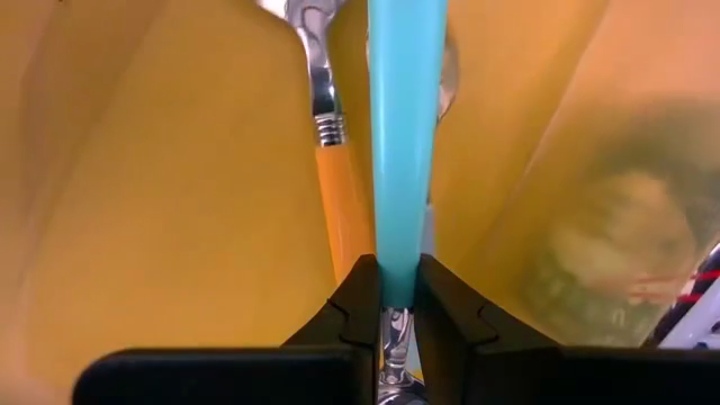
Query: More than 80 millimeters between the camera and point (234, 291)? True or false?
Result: true
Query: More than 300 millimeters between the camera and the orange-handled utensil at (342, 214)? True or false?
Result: false
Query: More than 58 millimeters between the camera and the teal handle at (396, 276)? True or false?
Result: true
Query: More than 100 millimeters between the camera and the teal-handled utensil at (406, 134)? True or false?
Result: false
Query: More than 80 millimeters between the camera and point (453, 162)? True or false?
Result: true
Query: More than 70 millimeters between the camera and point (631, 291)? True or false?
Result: true
